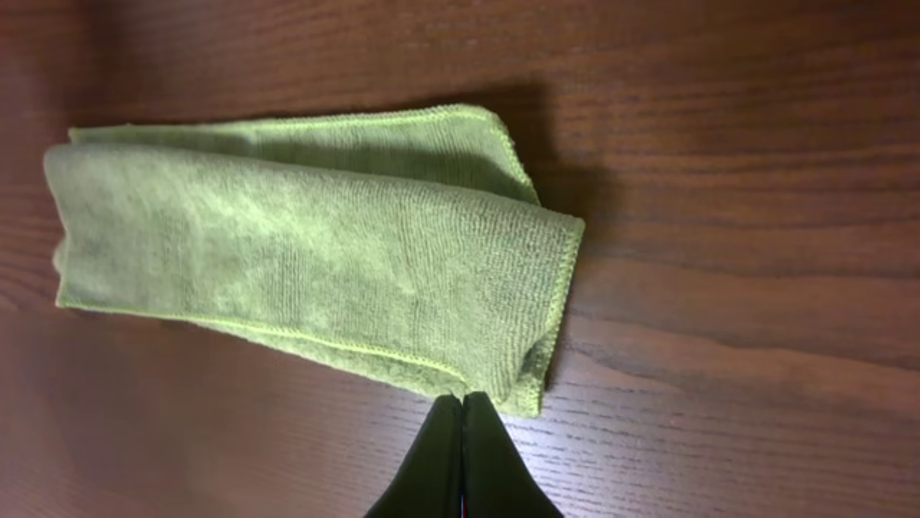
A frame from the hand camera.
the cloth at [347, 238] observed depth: 206 mm
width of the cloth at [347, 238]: 122 mm
